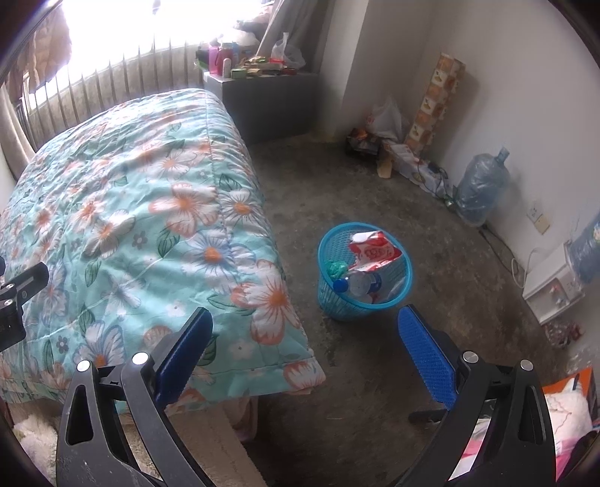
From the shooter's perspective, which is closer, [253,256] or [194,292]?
[194,292]

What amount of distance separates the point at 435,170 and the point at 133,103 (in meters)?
1.417

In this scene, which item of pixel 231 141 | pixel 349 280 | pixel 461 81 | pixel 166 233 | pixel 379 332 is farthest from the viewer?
pixel 461 81

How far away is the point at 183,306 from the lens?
15.8cm

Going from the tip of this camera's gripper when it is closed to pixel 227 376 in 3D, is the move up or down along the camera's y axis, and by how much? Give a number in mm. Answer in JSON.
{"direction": "down", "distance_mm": 62}

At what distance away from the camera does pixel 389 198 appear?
1055mm

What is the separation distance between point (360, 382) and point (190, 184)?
63.6 centimetres

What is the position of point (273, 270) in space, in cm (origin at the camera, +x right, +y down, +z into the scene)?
(-2.9, 2.2, 20.0)

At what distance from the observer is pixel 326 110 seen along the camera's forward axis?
1223 mm

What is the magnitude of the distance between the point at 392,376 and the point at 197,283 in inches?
25.48

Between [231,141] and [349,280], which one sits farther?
[349,280]

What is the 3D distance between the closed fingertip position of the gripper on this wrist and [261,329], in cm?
5.8

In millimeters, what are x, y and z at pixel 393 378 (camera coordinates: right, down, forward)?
(261, 400, 574)

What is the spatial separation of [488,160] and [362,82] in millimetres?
813

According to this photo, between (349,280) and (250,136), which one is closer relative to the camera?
(349,280)

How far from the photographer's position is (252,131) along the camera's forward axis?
107.8 cm

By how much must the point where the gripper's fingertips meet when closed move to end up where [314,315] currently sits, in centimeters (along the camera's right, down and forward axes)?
(2.1, 17.5, 53.8)

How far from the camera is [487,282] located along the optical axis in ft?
2.754

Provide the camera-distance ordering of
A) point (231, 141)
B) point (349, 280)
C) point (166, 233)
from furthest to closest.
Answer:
point (349, 280) → point (231, 141) → point (166, 233)

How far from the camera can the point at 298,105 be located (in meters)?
1.121

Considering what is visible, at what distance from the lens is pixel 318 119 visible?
130.1cm

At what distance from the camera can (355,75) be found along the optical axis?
0.990 meters

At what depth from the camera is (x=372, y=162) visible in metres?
1.224

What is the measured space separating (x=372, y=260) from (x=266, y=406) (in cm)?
48.2

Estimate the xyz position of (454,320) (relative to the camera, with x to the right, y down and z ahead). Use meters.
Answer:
(0.559, 0.284, 0.707)

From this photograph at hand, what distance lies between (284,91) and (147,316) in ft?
3.940

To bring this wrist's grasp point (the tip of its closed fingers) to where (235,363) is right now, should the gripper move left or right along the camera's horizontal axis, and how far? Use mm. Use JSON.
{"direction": "left", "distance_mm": 54}
